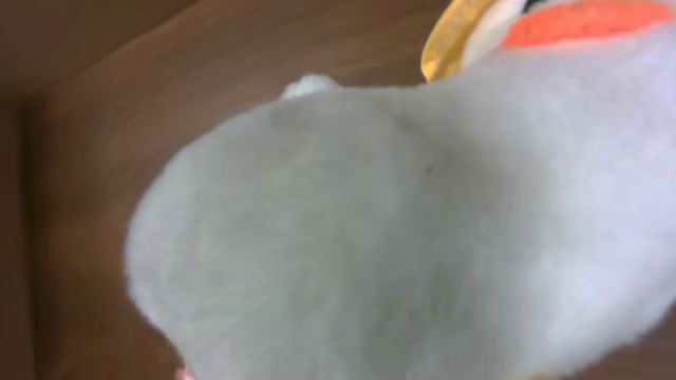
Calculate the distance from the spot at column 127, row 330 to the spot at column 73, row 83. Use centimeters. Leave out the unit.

45.9

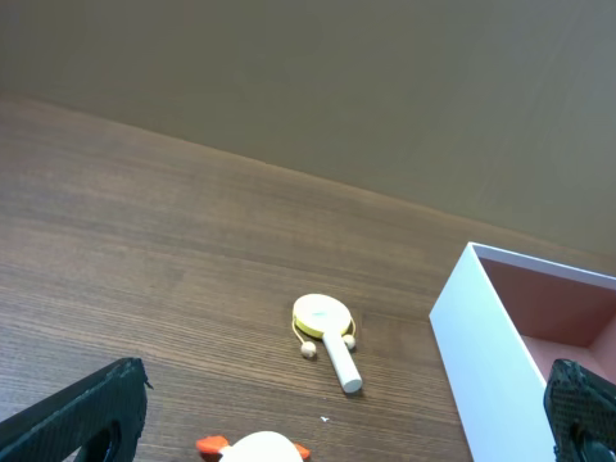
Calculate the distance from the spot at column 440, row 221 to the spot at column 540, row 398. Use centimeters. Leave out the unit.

38.8

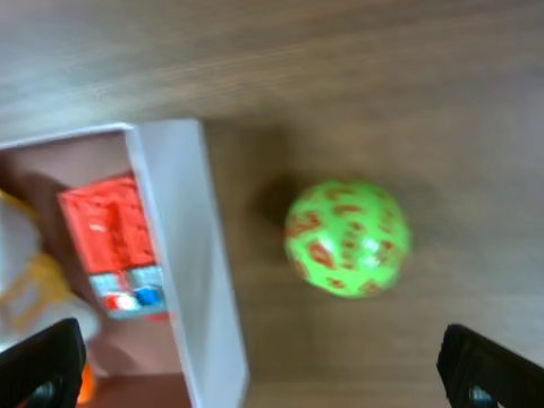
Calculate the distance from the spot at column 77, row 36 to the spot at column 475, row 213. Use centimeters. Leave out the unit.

27.5

